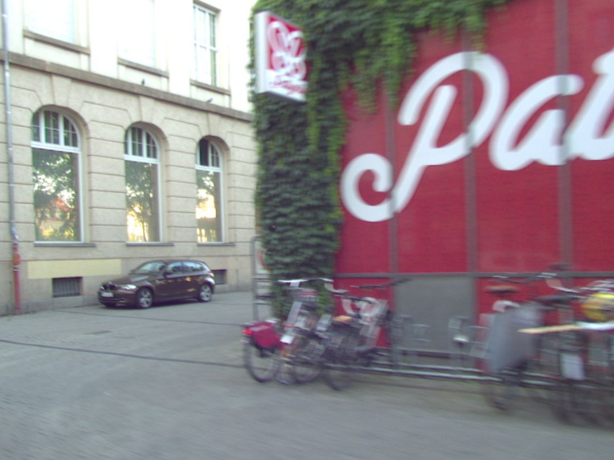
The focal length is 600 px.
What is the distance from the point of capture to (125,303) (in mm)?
16762

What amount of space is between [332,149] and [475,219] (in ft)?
7.16

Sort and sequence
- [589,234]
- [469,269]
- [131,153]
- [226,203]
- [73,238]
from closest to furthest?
1. [589,234]
2. [469,269]
3. [73,238]
4. [131,153]
5. [226,203]

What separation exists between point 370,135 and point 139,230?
47.4ft

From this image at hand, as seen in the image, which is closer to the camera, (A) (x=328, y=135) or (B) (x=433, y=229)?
(B) (x=433, y=229)

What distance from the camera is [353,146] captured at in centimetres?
845

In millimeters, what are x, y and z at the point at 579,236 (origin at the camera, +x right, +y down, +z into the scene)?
(2923, 84, 6882)

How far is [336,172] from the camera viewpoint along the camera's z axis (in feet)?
28.0

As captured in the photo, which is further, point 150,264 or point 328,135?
point 150,264

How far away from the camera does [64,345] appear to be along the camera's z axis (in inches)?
425

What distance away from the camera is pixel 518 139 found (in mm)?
7235

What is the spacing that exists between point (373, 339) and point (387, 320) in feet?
0.98

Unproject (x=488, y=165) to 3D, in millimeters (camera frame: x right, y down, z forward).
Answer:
(2112, -734, 7421)

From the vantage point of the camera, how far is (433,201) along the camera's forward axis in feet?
25.5

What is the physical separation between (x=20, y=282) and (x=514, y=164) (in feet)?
45.9

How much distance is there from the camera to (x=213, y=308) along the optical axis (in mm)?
17798

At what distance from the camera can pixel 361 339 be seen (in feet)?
21.7

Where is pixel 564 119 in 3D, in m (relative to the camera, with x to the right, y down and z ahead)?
(2.76, -1.15, 6.96)

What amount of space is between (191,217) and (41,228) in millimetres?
5925

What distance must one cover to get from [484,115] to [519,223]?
1.32 metres

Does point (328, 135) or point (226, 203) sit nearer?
point (328, 135)

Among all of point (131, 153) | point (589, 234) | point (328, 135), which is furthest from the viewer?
point (131, 153)

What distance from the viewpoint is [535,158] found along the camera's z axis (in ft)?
23.3
